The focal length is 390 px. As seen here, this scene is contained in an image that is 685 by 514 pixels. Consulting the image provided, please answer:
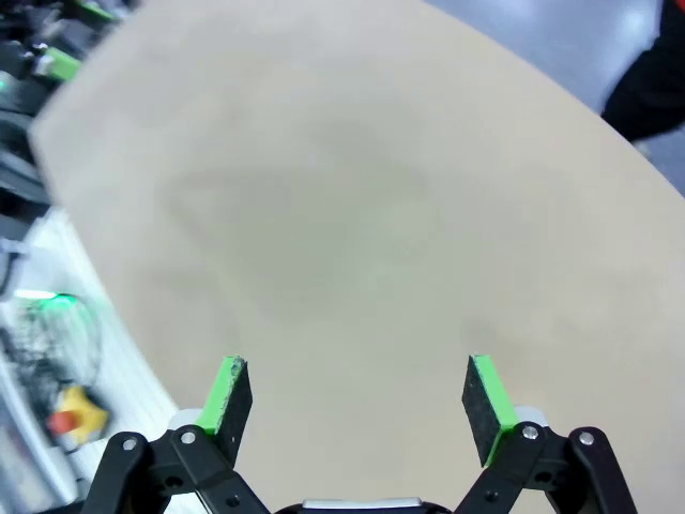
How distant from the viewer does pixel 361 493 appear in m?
0.34

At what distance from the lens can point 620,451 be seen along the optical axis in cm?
29.3

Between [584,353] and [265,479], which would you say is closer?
[584,353]

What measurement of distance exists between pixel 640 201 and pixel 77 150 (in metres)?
0.81

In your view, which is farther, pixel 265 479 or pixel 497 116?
pixel 497 116

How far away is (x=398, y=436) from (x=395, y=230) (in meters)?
0.20

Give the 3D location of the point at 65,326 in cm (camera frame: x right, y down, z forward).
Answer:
(-55.6, 12.3, 62.8)

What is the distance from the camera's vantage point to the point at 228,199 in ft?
1.43

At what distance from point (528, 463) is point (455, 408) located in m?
0.28

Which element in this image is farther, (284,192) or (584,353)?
(284,192)

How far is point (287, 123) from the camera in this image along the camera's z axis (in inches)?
17.32

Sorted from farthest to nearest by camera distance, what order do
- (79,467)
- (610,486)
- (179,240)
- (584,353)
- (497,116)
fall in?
(79,467) > (179,240) > (497,116) > (584,353) > (610,486)

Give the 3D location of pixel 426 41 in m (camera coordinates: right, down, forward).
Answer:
(0.106, -0.285, 0.430)

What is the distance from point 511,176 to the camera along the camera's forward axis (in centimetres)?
37.7

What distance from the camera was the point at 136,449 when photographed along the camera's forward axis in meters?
0.08

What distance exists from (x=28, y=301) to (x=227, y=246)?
20.99 inches

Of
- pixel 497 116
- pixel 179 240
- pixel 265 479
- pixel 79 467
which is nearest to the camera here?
pixel 265 479

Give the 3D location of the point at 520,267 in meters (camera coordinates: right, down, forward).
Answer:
(0.176, 0.002, 0.358)

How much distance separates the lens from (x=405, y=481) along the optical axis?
336 mm

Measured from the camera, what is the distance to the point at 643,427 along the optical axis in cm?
29.2

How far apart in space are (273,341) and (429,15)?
46.0cm

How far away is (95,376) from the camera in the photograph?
59.5 centimetres

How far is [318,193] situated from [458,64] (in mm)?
237
